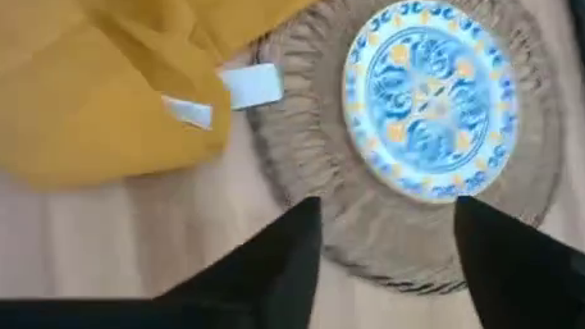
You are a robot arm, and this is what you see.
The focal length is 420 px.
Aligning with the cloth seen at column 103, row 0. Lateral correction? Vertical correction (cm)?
The offset is 20.9 centimeters left and 4.4 centimeters up.

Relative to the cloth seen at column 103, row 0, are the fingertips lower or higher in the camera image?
In the camera image, the fingertips appear lower than the cloth seen at column 103, row 0.

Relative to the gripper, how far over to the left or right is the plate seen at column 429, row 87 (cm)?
Probably 7.2 centimeters right.

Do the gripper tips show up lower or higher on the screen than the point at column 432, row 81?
The gripper tips are lower in the photo.

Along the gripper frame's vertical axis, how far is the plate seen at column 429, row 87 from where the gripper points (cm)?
For the arm to point straight at the plate seen at column 429, row 87, its up/down shift in the tool frame is 4.6 centimeters down.

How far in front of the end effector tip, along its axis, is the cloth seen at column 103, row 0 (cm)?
Approximately 25.3 centimeters.

